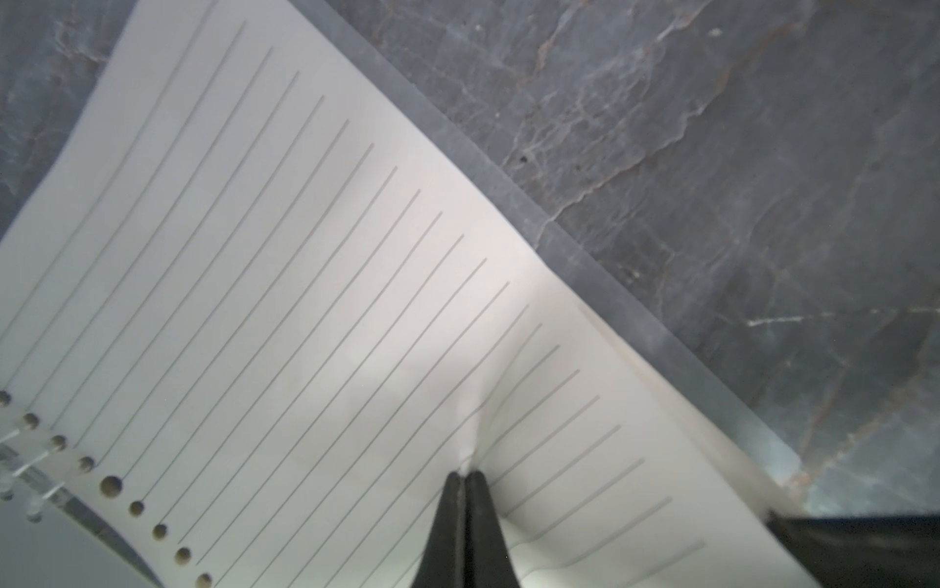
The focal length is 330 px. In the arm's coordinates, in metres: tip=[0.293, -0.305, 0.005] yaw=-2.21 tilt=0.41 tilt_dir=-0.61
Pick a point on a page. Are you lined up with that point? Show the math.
Page: at (289, 329)
Going straight down, the gripper lands at: (467, 474)
Offset right in the picture: about -0.052 m
Offset up in the picture: about 0.041 m
Picture right, in the arm's axes = (cos(yaw), sin(yaw)) = (cos(-2.21), sin(-2.21)) = (-0.597, -0.803)
Picture up, in the arm's axes = (-sin(yaw), cos(yaw)) = (0.803, -0.597)
Move = offset right * picture right + offset up * picture up = -0.052 * (-0.597, -0.803) + 0.041 * (0.803, -0.597) = (0.064, 0.017) m
New position = tip + move = (0.293, -0.305) + (0.064, 0.017) = (0.357, -0.288) m
Length of the move = sqrt(0.064^2 + 0.017^2) = 0.066 m
Lined up (within 0.02 m)? 0.066 >= 0.02, so no
